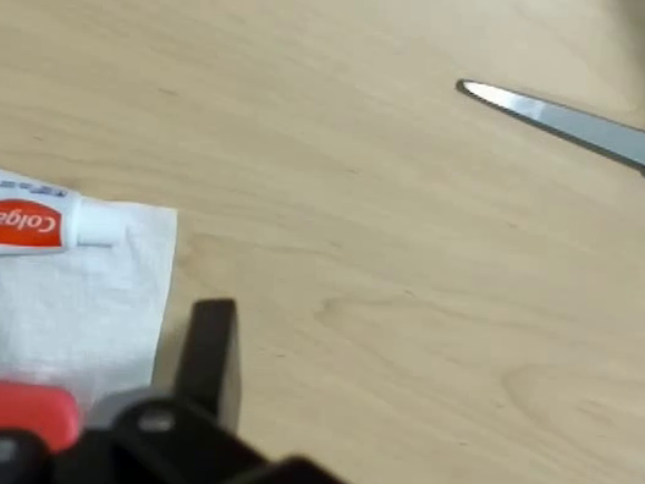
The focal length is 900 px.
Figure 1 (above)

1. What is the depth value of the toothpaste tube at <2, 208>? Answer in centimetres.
The distance from the camera to the toothpaste tube at <2, 208> comes out to 37.3 cm.
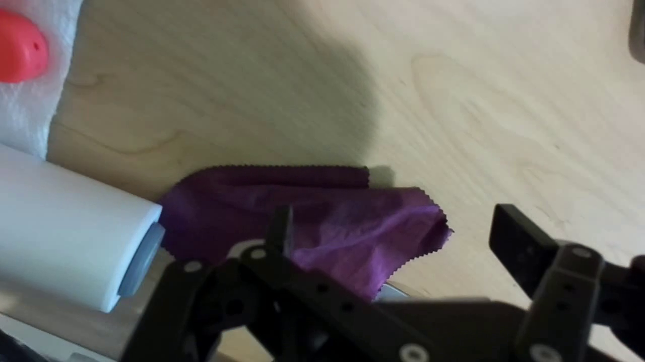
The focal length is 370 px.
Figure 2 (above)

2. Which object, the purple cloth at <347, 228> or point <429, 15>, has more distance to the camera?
In terms of distance to the camera, between the purple cloth at <347, 228> and point <429, 15> the larger belongs to the purple cloth at <347, 228>.
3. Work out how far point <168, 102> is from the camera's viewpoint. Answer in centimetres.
From the lens, point <168, 102> is about 21.1 cm away.
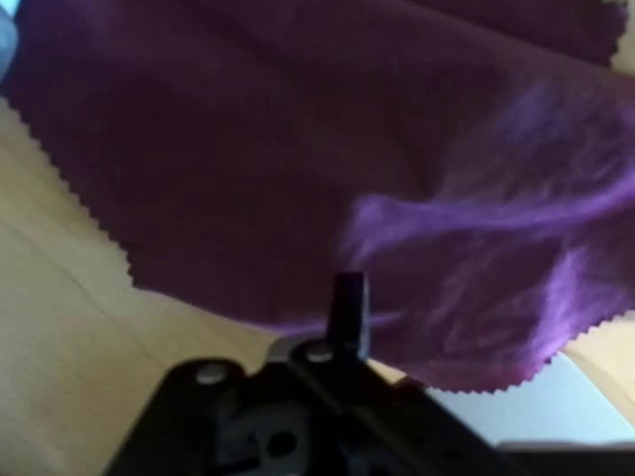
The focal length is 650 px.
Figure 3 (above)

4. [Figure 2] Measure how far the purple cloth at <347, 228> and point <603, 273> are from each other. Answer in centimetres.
Point <603, 273> lies at a distance from the purple cloth at <347, 228> of about 15.1 cm.
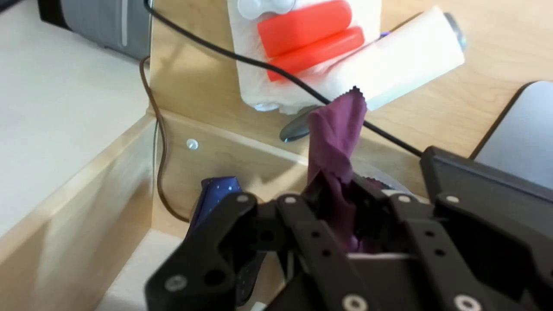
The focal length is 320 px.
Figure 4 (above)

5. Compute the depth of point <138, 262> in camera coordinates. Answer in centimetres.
Point <138, 262> lies at roughly 55.0 cm from the camera.
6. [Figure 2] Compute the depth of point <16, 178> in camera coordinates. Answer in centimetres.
Measured from the camera, point <16, 178> is 19.1 cm away.
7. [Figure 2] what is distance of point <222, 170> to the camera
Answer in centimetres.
The picture puts point <222, 170> at a depth of 23.2 cm.
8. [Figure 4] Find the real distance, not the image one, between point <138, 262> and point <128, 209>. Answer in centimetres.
The vector from point <138, 262> to point <128, 209> has a length of 13.0 cm.
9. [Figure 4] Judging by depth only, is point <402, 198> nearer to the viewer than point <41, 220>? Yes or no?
Yes
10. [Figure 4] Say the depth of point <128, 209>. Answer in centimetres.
In camera coordinates, point <128, 209> has a depth of 47.5 cm.
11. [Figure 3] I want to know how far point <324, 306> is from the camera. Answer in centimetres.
Seen from the camera, point <324, 306> lies at a depth of 18.1 cm.
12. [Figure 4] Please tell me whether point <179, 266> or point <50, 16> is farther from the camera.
Between point <50, 16> and point <179, 266>, the one that lies farther from the camera is point <50, 16>.
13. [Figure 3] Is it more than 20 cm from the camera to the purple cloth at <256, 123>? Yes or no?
No
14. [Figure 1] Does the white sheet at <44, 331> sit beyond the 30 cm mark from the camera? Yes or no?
Yes
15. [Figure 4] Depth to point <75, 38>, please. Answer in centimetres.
Point <75, 38> is at a depth of 111.2 cm.
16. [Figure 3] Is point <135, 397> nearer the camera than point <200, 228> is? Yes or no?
No
